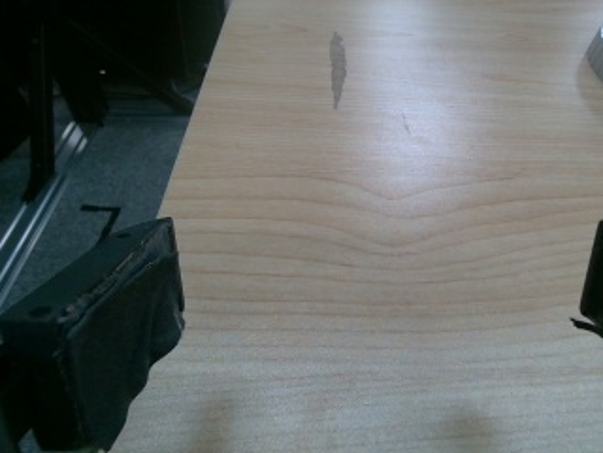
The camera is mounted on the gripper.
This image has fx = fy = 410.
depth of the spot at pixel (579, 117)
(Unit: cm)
21.0 centimeters
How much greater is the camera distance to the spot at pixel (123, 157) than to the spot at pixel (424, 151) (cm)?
111.7 centimeters
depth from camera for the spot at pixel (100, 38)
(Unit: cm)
120.8 centimeters
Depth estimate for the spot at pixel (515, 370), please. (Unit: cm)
11.9 centimeters
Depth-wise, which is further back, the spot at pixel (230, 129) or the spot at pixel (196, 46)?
the spot at pixel (196, 46)
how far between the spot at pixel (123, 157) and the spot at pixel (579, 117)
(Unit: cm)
130.6 centimeters
